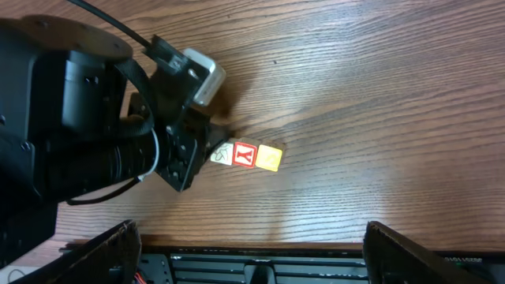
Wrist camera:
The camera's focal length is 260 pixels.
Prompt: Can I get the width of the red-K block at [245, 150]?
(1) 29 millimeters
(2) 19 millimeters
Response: 1

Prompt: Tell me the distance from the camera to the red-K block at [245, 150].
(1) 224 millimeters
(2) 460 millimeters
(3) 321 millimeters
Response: 3

